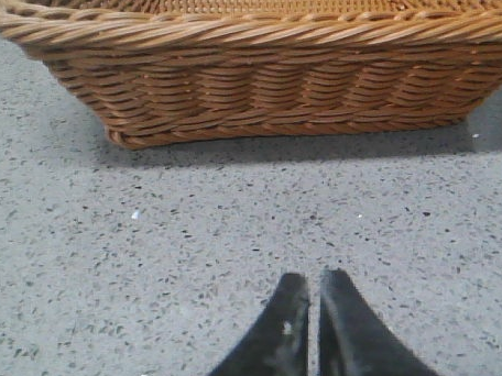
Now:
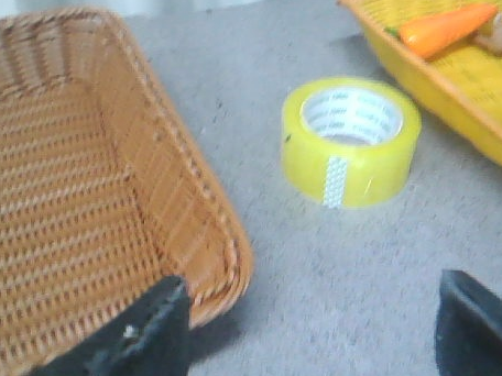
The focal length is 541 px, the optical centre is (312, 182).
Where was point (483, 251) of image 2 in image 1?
out of view
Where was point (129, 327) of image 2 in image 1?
on the gripper
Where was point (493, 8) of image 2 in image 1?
out of view
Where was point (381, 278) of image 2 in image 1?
out of view
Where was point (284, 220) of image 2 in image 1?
out of view
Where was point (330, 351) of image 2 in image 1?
out of view
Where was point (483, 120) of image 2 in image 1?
out of view
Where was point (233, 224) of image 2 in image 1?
out of view
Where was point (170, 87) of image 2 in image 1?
out of view
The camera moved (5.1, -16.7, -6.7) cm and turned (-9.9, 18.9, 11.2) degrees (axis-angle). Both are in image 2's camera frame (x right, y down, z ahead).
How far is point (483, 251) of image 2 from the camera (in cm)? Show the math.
In image 1: out of view, so can't triangulate
Depth ≈ 39.8 cm
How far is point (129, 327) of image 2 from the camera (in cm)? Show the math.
In image 1: it moves with the camera, so can't triangulate
Depth ≈ 8.7 cm
